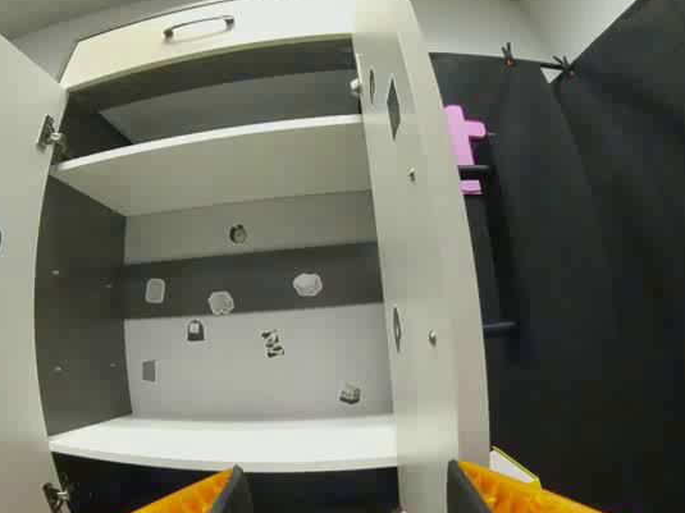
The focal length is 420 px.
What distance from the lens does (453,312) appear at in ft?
0.541

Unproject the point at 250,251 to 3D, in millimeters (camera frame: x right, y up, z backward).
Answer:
(-166, 11, -725)

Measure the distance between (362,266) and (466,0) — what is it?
73.48 inches

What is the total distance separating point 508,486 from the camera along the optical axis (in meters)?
0.108

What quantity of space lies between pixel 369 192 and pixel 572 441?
0.782m

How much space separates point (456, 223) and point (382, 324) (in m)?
0.537

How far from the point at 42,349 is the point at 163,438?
22.6 centimetres

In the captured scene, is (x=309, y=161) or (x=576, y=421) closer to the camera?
(x=309, y=161)

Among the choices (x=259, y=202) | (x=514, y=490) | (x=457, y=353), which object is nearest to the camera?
(x=514, y=490)

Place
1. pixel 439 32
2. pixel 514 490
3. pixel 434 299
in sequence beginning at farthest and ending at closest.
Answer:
pixel 439 32 > pixel 434 299 > pixel 514 490

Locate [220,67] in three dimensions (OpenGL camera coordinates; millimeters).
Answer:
(-189, 342, -564)

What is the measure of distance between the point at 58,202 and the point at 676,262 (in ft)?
3.910

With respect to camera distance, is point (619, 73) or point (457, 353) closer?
point (457, 353)

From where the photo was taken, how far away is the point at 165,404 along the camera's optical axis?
66.1 centimetres

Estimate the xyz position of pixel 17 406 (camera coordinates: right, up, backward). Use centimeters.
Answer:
(-41.5, -20.9, -36.4)

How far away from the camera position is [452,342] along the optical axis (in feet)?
0.534

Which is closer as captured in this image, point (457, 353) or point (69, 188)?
point (457, 353)

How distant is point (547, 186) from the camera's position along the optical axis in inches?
36.50

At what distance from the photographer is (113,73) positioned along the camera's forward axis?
52.2 cm

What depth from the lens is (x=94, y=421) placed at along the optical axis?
53.4 cm

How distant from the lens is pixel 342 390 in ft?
2.187

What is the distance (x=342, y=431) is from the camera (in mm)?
515

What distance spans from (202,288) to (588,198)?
0.932 metres
